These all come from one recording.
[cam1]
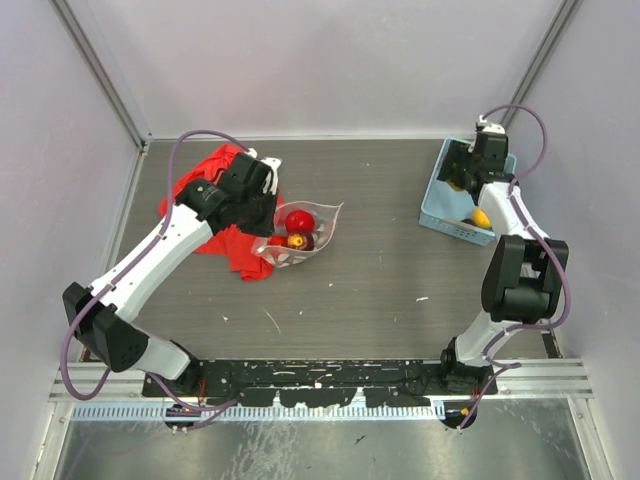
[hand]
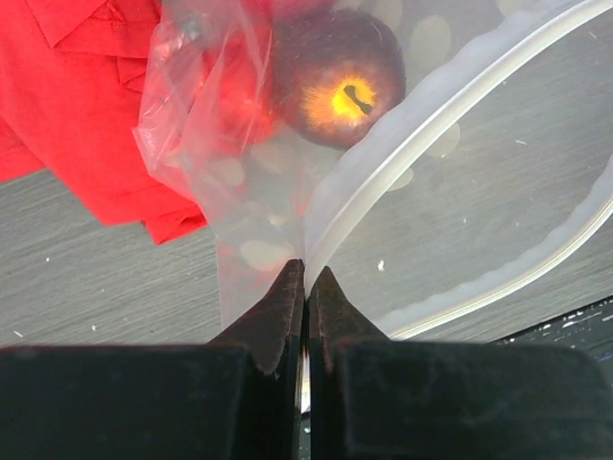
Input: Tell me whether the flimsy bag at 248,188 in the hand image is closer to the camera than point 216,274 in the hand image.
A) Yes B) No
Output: A) Yes
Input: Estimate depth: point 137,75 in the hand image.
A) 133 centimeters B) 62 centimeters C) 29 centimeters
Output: C) 29 centimeters
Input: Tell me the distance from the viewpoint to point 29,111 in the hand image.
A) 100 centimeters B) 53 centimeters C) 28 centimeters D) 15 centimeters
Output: C) 28 centimeters
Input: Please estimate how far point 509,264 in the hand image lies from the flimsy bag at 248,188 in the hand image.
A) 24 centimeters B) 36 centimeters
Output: A) 24 centimeters
